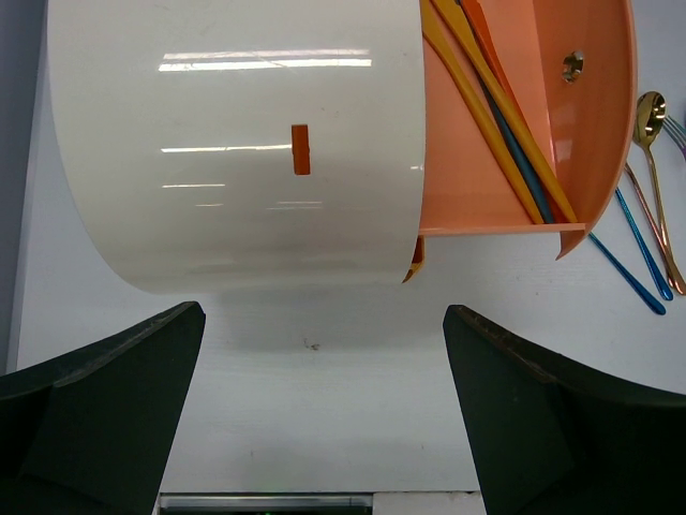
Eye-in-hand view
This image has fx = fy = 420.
How much greater is the camera distance to the point at (476,271) than to the cream-white drum cabinet at (237,141) in meters? Digits only.

0.248

Relative to the camera, is the point at (521,200) farther off than the point at (400,126)? Return a boolean.

true

How far back from the lens is the point at (42,83) in meters? Digits only.

0.430

How far does the point at (128,335) lie from the point of view of this shot in meters? Digits only.

0.107

Which of the point at (151,147) and the point at (319,391) is at the greater distance from the camera?

point at (319,391)

